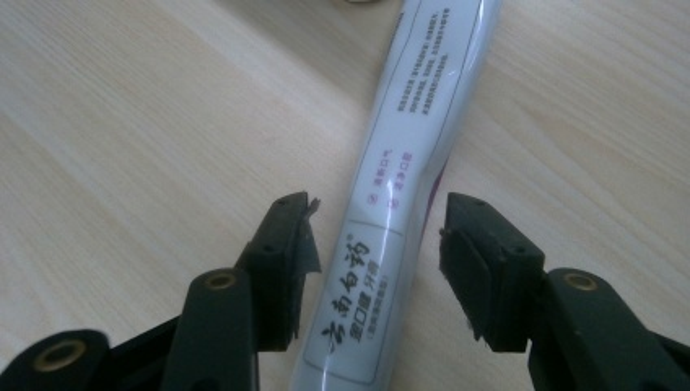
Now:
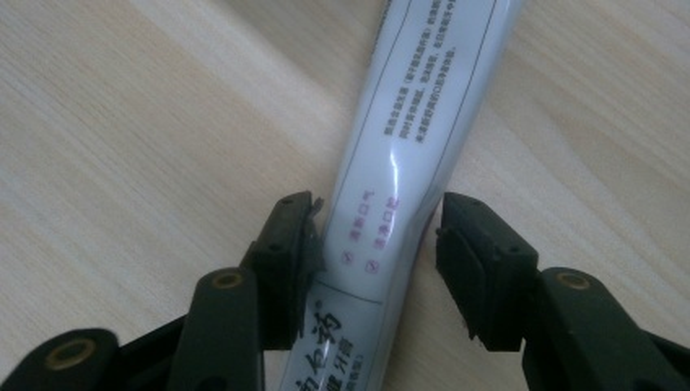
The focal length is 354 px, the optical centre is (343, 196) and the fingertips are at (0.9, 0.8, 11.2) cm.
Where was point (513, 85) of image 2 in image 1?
[495, 89]
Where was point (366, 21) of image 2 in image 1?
[379, 46]
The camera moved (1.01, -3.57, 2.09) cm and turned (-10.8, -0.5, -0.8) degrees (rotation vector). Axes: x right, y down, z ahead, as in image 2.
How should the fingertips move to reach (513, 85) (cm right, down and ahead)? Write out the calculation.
Match in image 1: (495, 89)
Lens distortion: small
Corrected for the turn = (495, 89) rotated by (10.8, 0.5, 0.8) degrees = (513, 13)
Disparity in y = 13 - 85 = -72 px
Pixels from centre = 13 - 196 = -183 px
Depth = (focal length × move down - pixels from centre × move ahead) / disparity = (354 × (-3.57) - (-183) × 2.09) / (-72) = (-1263.78 - (-382.47)) / (-72) = -881.31 / (-72) = 12.2 cm
Right of the camera = (x - centre x) × depth / focal length = (513 - 343) × 12.2 / 354 = 5.9 cm
Down from the camera = (y - centre y) × depth / focal length = (85 - 196) × 12.2 / 354 = -3.8 cm
From the fingertips = (right, down, depth) - fingertips = (5.9, -3.8, 12.2) - (0.9, 0.8, 11.2) = (5.0, -4.6, 1.0) cm
Between the fingers? no
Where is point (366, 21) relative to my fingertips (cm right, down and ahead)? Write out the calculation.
Match in image 1: (379, 46)
Lens distortion: small
Corrected for the turn = (379, 46) rotated by (10.8, 0.5, 0.8) degrees = (389, -40)
Disparity in y = -40 - 21 = -61 px
Pixels from centre = -40 - 196 = -236 px
Depth = (focal length × move down - pixels from centre × move ahead) / disparity = (354 × (-3.57) - (-236) × 2.09) / (-61) = (-1263.78 - (-493.24)) / (-61) = -770.54 / (-61) = 12.6 cm
Right of the camera = (x - centre x) × depth / focal length = (366 - 343) × 12.6 / 354 = 0.8 cm
Down from the camera = (y - centre y) × depth / focal length = (21 - 196) × 12.6 / 354 = -6.2 cm
From the fingertips = (right, down, depth) - fingertips = (0.8, -6.2, 12.6) - (0.9, 0.8, 11.2) = (-0.1, -7.0, 1.4) cm
Between the fingers? no
